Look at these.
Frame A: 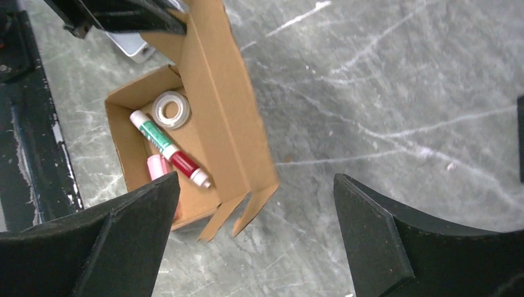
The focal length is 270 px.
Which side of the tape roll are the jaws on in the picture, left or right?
right
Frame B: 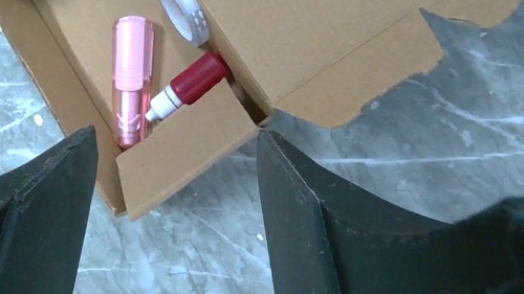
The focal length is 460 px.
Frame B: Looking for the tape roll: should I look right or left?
left
